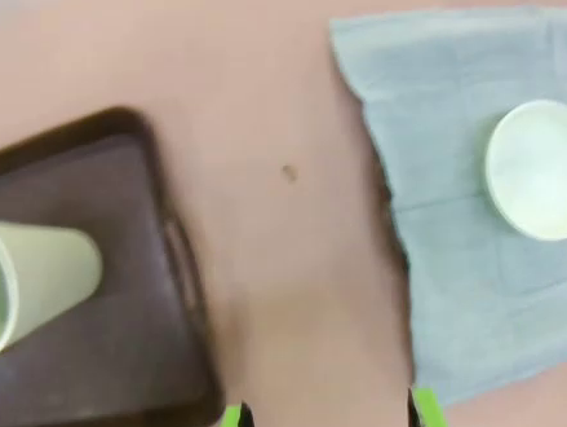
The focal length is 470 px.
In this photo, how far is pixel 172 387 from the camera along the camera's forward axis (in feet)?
1.264

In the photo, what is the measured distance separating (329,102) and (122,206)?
0.650ft

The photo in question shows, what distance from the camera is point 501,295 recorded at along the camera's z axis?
375 mm

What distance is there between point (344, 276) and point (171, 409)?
0.641 feet

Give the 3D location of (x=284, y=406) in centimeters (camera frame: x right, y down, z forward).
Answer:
(0.0, 17.6, 40.3)

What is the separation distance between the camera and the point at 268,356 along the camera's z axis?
0.400 m

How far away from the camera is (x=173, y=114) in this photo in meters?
0.385

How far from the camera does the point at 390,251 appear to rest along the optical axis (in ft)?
1.332

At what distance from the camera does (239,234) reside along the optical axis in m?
0.394

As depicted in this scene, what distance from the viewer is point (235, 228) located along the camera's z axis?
15.51 inches

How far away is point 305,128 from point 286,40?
0.081 metres

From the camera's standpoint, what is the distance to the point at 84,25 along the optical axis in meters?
0.374

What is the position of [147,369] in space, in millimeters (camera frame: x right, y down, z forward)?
(-120, 135, 384)

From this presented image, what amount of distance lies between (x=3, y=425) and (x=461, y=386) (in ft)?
1.438

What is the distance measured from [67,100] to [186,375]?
0.262 metres

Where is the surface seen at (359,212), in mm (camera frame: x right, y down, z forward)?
(66, -1, 403)

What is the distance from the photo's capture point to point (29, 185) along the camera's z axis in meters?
0.369

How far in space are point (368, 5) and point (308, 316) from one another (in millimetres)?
288
